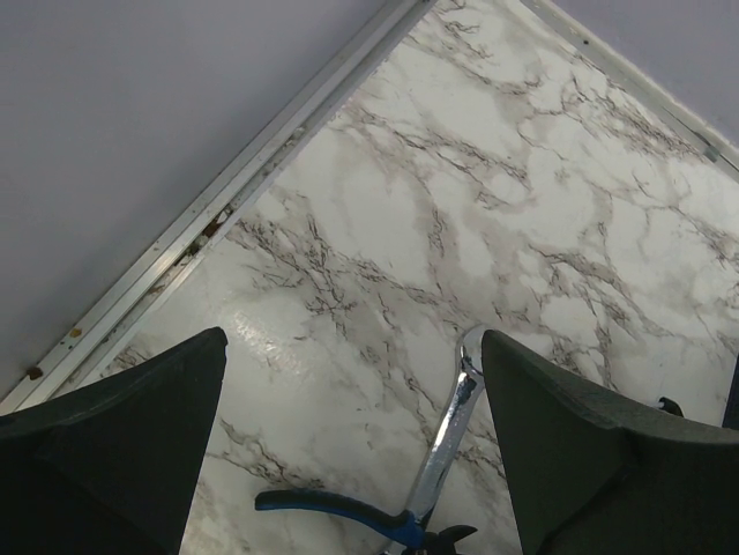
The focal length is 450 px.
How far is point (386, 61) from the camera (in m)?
0.396
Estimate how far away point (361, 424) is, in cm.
32.3
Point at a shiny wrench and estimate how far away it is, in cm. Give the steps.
Location: (468, 380)
Edges: (420, 524), (483, 325)
Span in the image = √((483 - 420)² + (524 - 325)²) = 209 px
True span ≈ 15.2 cm
Distance from the camera = focal length · true span / span in the image = 450 · 15.2 / 209 = 32.7 cm
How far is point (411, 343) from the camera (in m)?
0.345
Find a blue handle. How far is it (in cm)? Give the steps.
Location: (401, 528)
Edges: (260, 493), (424, 533)
Span in the image = √((424 - 260)² + (533 - 493)²) = 169 px
True span ≈ 11.4 cm
Distance from the camera = focal length · true span / span in the image = 450 · 11.4 / 169 = 30.4 cm
